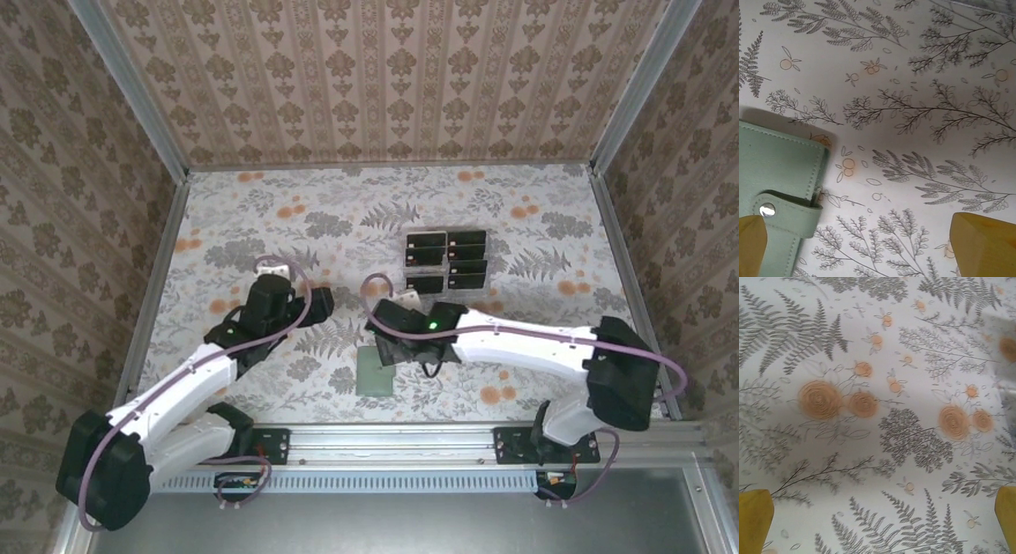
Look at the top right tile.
Does the end effector have to travel left to line up with the card holder @ column 764, row 183? Answer in JSON.
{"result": true}
Along the tool's pointing axis, how far past the tip is the card holder @ column 764, row 183, in mm? No need to be exact. Answer in JSON.
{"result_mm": 63}
